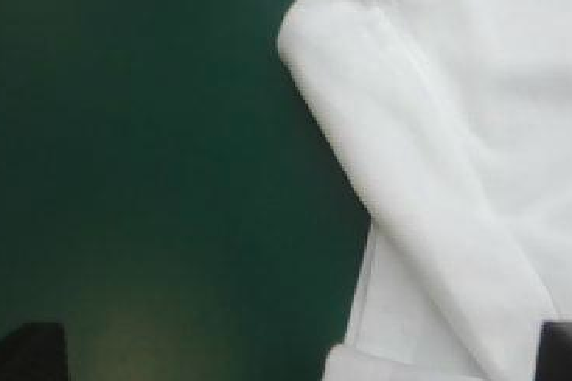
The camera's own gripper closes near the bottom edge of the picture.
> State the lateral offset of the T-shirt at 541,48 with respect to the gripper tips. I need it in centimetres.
9.6 cm right
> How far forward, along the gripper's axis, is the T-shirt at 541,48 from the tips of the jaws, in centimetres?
20.1 cm
